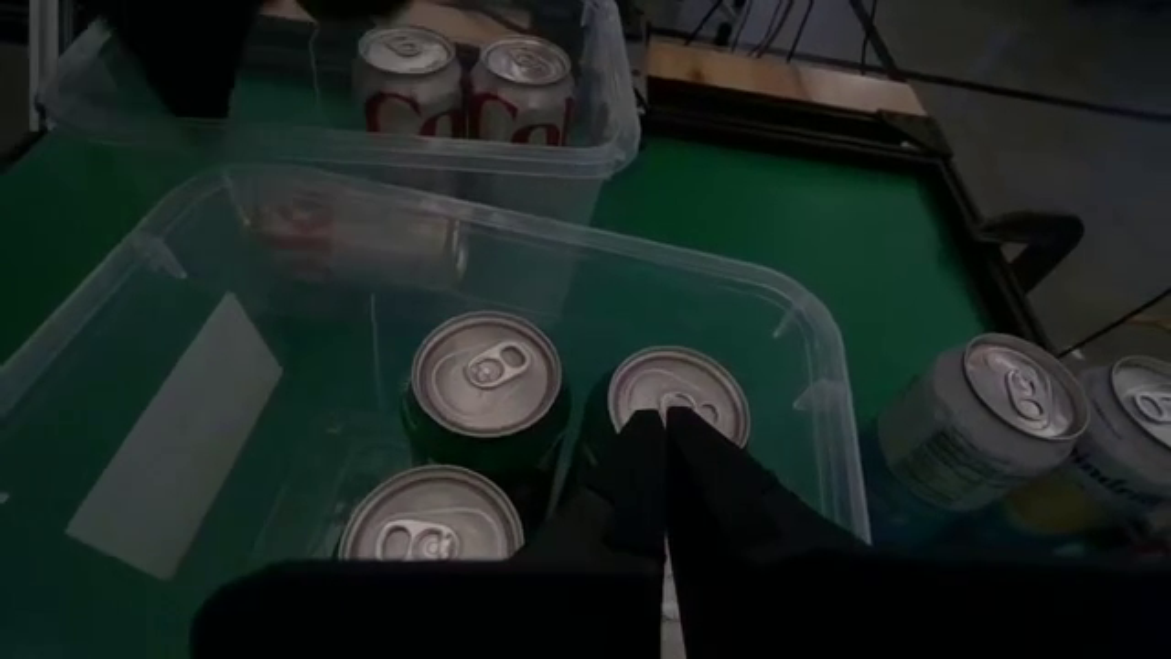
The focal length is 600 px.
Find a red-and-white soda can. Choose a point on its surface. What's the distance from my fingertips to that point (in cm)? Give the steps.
Where the fingertips would meet: pixel (649, 433), depth ≈ 10.9 cm
Red-and-white soda can: pixel (408, 88), depth ≈ 32.1 cm
Ahead = object depth − fingertip depth = 32.1 − 10.9 = 21.2 cm
Right of the fingertips ≈ -10.9 cm
Down from the fingertips ≈ -14.9 cm
Distance = √(ahead² + right² + down²) = √(21.2² + (-10.9)² + (-14.9)²) = 28.1 cm
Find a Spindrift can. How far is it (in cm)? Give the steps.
Location: (985, 421)
Opposite edges: (924, 373), (998, 498)
Size in pixels = √((998 − 924)² + (498 − 373)²) = 145 px
True size ≈ 6.4 cm
Distance from the camera = focal length × true size / size in pixels = 600 × 6.4 / 145 = 26.5 cm
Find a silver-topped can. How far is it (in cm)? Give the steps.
Location: (522, 74)
Opposite edges: (470, 85), (572, 93)
Size in pixels = √((572 − 470)² + (93 − 85)²) = 102 px
True size ≈ 5.7 cm
Distance from the camera = focal length × true size / size in pixels = 600 × 5.7 / 102 = 33.5 cm
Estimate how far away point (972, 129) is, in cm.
238.3
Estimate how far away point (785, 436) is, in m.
0.21
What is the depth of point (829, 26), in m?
2.83
